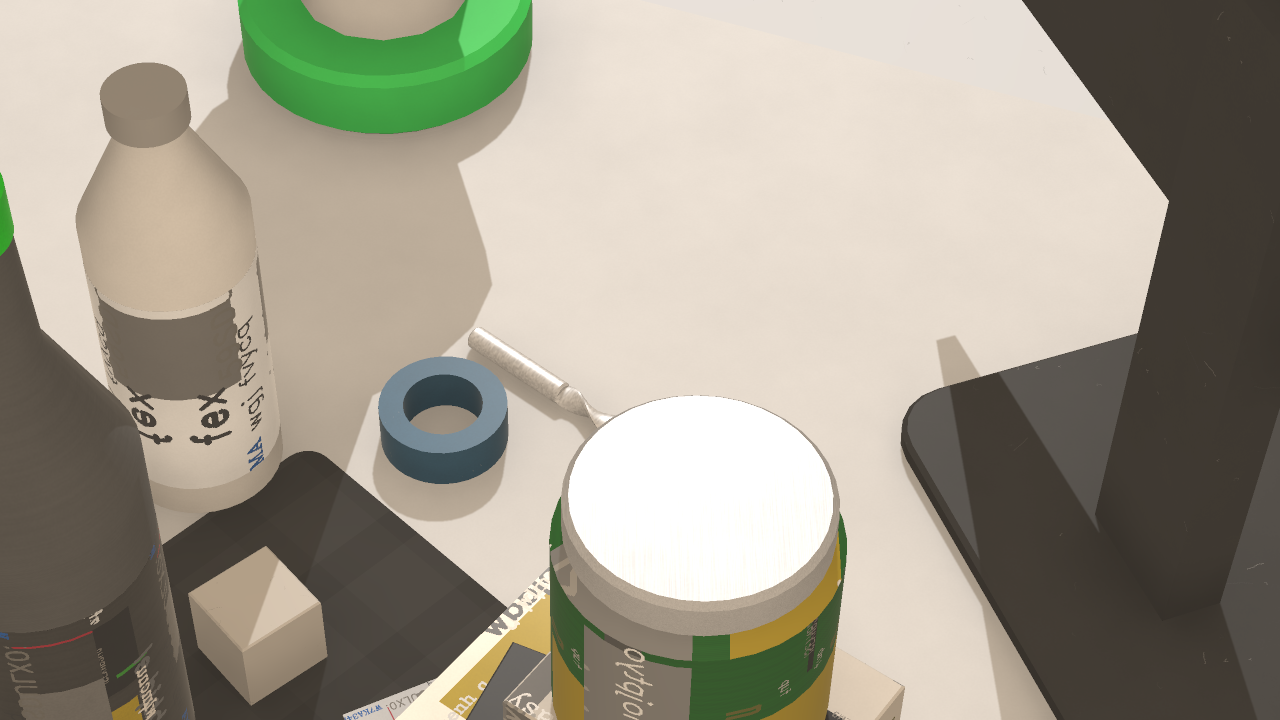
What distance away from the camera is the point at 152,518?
2.642 feet

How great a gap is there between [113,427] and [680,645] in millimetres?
194

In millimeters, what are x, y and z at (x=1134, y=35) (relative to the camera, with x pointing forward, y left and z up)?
(930, -179, 118)

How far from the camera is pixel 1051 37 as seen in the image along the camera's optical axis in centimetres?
99.5

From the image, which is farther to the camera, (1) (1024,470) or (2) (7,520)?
(1) (1024,470)

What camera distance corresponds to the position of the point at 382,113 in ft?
3.759

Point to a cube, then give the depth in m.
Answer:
(258, 625), 0.930 m

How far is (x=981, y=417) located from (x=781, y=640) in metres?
0.352

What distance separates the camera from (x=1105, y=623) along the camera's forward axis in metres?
0.970

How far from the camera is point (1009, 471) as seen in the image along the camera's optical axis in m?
1.019

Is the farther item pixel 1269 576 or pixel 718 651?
pixel 1269 576

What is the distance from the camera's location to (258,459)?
39.55 inches

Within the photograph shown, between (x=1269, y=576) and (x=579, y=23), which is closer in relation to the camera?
(x=1269, y=576)

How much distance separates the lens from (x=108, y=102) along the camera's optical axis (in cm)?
88.3

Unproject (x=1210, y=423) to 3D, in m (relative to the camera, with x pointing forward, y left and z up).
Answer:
(0.891, -0.198, -0.022)

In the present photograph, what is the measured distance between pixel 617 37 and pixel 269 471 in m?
0.306

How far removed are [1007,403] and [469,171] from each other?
0.268 metres

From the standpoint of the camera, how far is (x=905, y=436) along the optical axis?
103.2 cm
